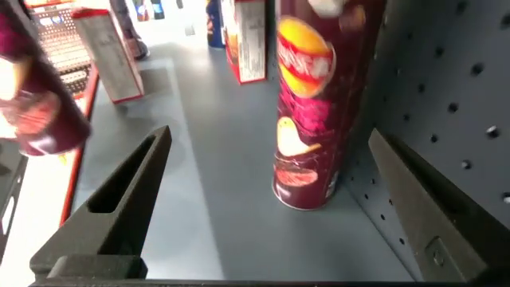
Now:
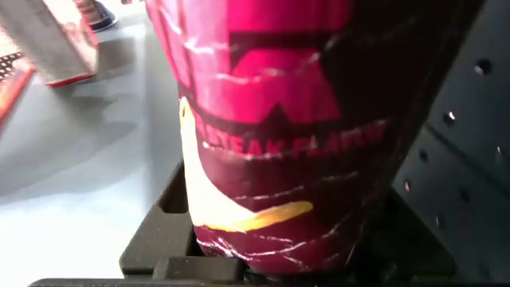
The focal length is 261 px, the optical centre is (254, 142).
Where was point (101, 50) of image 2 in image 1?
[142, 77]
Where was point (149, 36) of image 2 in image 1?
[177, 67]
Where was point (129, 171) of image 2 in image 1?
[180, 159]
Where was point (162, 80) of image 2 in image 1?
[192, 102]
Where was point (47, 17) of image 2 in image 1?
[122, 59]
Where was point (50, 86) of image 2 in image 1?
[114, 103]
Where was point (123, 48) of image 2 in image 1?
[158, 76]
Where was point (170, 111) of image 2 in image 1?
[201, 123]
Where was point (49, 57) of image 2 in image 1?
[116, 84]
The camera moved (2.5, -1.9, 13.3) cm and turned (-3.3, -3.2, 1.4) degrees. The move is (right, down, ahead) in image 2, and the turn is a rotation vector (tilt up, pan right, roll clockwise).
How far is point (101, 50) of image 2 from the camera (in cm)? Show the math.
Match in image 1: (142, 77)
Lens distortion: small
Without the rotation = (142, 77) rotated by (3.3, 3.2, -1.4) degrees = (156, 65)
Disparity in x = 156 - 101 = 55 px
Pixels from centre = 156 - 254 = -98 px
Depth = (focal length · move right - pixels from centre · move ahead) / disparity = (261 · 2.5 - (-98) · 13.3) / 55 = (652.5 - (-1303.4)) / 55 = 1955.9 / 55 = 35.6 cm
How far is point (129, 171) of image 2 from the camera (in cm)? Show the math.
Match in image 1: (180, 159)
Lens distortion: small
Without the rotation = (180, 159) rotated by (3.3, 3.2, -1.4) degrees = (196, 145)
Disparity in x = 196 - 129 = 67 px
Pixels from centre = 196 - 254 = -58 px
Depth = (focal length · move right - pixels from centre · move ahead) / disparity = (261 · 2.5 - (-58) · 13.3) / 67 = (652.5 - (-771.4)) / 67 = 1423.9 / 67 = 21.3 cm
